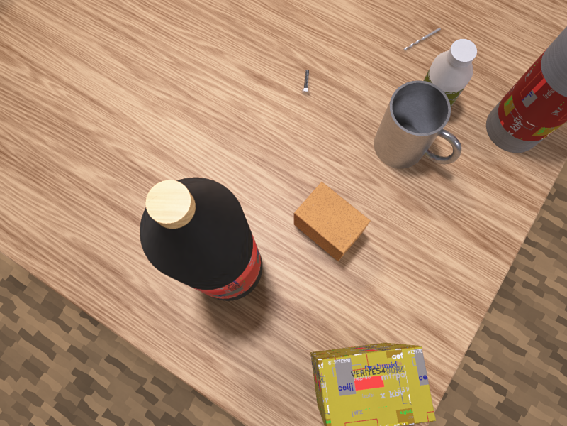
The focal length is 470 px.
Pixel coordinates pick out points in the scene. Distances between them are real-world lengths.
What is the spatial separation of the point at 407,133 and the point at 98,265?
42.6 centimetres

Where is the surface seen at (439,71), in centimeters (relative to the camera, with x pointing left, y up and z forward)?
(-19.0, 17.2, 56.9)

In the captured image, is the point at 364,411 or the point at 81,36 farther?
the point at 81,36

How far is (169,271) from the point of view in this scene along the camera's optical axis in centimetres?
37.0

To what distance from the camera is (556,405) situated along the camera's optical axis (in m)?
1.426

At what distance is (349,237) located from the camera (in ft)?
1.818

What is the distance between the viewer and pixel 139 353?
1485 mm

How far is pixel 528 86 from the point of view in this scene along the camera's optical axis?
0.538m

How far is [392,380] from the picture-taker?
41.1 centimetres

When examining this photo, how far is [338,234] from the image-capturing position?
1.821 feet

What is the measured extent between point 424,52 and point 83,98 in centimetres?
50.1

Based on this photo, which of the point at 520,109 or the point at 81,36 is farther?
the point at 81,36

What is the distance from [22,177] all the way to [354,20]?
0.529 metres

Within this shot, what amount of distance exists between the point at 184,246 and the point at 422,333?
0.369 meters

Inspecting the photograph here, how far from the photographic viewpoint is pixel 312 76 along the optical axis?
679 mm

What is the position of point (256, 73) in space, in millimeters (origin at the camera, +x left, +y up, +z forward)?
(39, 203, 682)

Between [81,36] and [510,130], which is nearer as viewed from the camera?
[510,130]
